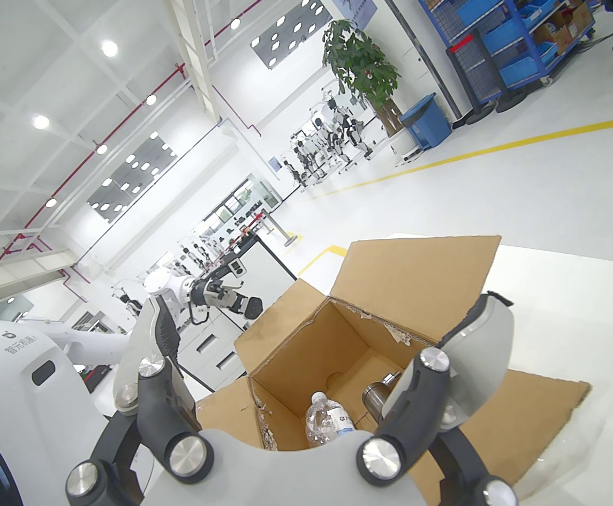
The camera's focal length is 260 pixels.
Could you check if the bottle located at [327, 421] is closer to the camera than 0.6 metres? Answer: yes
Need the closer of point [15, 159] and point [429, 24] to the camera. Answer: point [429, 24]
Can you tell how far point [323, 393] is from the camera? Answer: 0.50 metres
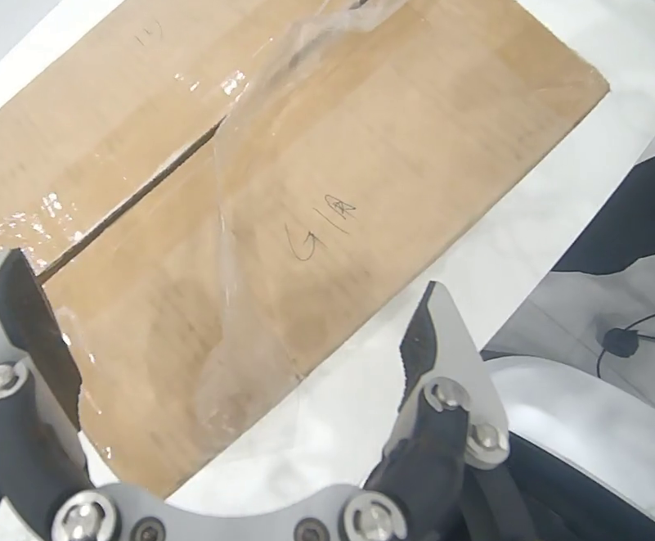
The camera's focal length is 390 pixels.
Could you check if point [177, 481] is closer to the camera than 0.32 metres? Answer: yes
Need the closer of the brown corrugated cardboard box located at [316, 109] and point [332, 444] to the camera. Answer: the brown corrugated cardboard box located at [316, 109]
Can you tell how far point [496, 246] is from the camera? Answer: 0.37 metres
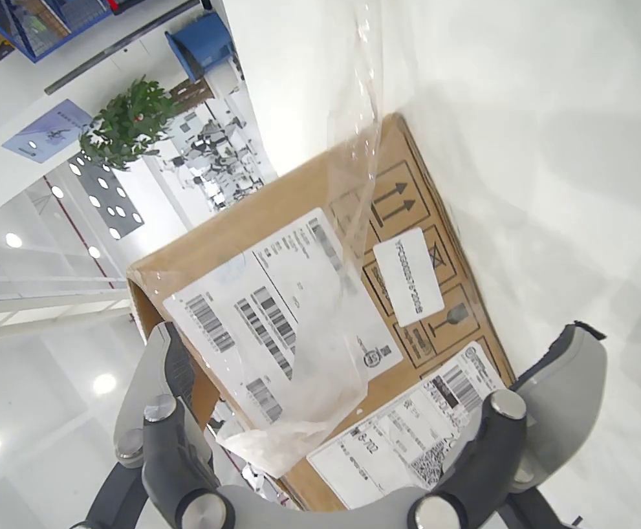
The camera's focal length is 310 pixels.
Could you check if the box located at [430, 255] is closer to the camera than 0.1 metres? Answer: no
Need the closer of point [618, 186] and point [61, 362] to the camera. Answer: point [618, 186]
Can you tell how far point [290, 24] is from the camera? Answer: 0.27 metres
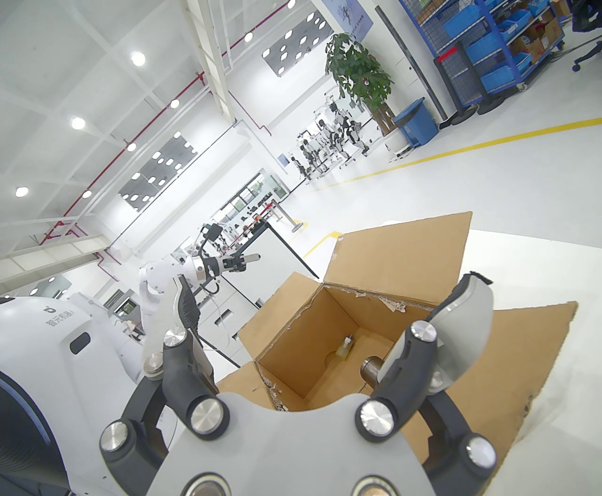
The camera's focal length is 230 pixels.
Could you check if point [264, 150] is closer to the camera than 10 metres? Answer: yes
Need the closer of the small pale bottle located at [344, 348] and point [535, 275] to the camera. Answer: point [535, 275]
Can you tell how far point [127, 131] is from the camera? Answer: 4.93 metres
